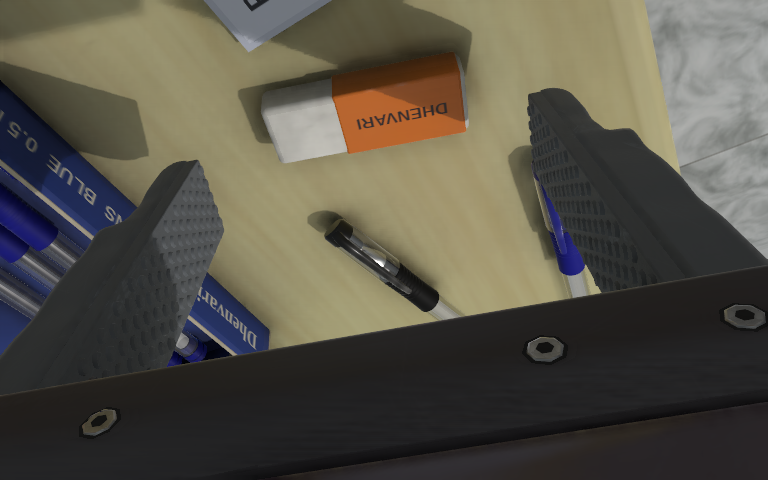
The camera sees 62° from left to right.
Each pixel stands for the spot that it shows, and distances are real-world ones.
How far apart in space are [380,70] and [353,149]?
0.026 m

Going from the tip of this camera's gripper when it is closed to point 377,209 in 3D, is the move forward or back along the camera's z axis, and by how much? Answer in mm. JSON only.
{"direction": "forward", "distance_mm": 57}

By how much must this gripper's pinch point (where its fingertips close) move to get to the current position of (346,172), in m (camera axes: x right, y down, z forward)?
(-0.009, -0.002, 0.043)

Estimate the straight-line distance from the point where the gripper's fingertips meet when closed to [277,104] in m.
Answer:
0.035

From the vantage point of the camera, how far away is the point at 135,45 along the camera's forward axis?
18.6 centimetres

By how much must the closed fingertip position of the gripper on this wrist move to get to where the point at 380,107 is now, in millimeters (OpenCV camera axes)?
(3, -19, 9)

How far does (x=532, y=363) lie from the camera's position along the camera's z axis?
67mm

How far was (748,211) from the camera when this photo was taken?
4.468 feet

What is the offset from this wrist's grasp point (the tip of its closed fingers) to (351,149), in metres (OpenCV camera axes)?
(-0.006, -0.007, 0.020)

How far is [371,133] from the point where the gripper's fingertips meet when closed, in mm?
20

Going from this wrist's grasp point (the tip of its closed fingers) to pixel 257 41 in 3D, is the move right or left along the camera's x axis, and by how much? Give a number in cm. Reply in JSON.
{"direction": "left", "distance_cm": 3.1}

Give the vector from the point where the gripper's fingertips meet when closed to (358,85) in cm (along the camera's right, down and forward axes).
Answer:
(-0.3, -2.5, 0.7)

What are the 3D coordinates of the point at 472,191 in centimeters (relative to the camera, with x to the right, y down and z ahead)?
(3.3, -1.8, 23.8)

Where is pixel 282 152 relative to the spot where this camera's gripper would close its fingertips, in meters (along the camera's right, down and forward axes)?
(-0.028, -0.006, 0.019)

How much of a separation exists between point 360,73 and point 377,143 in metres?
0.022

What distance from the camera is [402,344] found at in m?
0.074

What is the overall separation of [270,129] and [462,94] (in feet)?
0.195

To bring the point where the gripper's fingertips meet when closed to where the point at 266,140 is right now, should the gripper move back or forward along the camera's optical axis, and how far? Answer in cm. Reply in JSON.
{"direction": "forward", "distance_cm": 3.0}

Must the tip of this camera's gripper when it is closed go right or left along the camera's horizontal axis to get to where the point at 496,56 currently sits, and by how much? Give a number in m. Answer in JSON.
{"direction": "right", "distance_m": 0.039}

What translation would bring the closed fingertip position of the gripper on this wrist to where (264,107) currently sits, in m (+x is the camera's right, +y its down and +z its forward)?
(-0.031, -0.018, 0.009)
